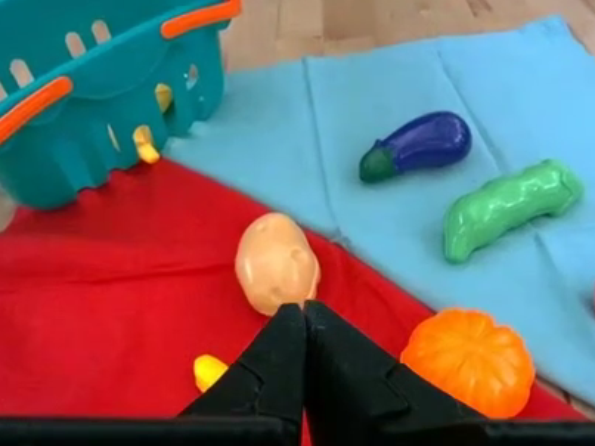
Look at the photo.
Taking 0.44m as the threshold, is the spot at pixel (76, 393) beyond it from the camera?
No.
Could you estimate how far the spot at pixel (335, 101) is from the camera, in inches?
The spot at pixel (335, 101) has a depth from the camera of 15.3in.
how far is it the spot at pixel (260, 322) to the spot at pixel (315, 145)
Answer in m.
The distance separating the spot at pixel (260, 322) and the spot at pixel (315, 145) is roughly 0.153m.
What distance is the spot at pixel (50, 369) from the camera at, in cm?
The distance from the camera to the spot at pixel (50, 369) is 23.6cm.
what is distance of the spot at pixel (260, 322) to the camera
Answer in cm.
The distance from the camera to the spot at pixel (260, 322) is 25.0cm.
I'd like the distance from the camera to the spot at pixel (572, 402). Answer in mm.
Seen from the camera, the spot at pixel (572, 402) lies at a depth of 212mm.
